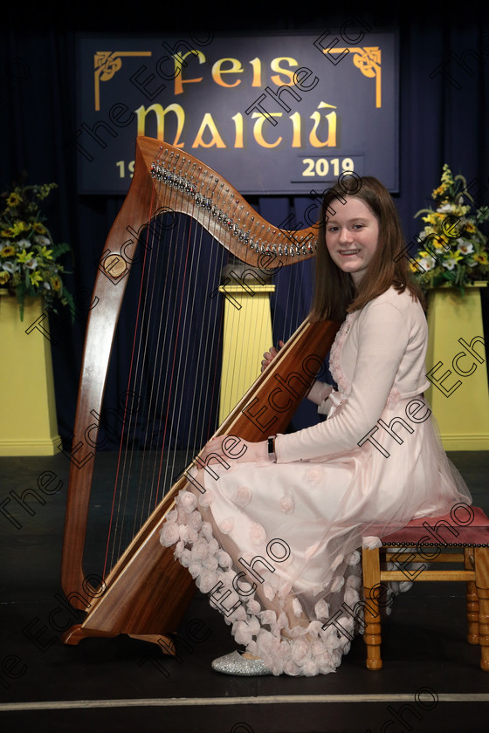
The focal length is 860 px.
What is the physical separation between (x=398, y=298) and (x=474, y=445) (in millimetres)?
3203

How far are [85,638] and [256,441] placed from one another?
0.68 metres

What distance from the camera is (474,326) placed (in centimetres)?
498

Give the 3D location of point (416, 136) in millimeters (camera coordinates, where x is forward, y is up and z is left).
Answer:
(5258, 1412, -1058)

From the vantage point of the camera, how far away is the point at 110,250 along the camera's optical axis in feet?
6.68

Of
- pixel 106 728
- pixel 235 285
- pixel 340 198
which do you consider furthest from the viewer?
pixel 235 285

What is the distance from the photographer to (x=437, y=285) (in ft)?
16.2

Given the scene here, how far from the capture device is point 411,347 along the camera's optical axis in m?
2.06

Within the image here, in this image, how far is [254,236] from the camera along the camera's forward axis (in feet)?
7.39

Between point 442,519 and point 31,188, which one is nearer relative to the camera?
point 442,519

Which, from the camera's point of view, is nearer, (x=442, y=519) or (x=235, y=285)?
(x=442, y=519)

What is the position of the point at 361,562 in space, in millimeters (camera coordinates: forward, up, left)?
(2008, -459, -275)

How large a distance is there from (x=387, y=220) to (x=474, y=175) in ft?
11.4

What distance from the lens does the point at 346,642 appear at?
2041 millimetres

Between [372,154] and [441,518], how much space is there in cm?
360

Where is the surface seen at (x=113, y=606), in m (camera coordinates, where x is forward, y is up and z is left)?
(1.97, -0.55, 0.30)

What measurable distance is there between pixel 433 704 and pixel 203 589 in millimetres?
555

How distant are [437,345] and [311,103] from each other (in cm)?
165

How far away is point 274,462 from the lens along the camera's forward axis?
2049 millimetres

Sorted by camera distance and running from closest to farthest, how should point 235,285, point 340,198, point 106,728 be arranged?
1. point 106,728
2. point 340,198
3. point 235,285

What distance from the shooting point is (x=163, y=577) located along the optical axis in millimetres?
2006

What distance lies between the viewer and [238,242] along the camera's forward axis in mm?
2254

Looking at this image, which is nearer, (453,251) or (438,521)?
(438,521)
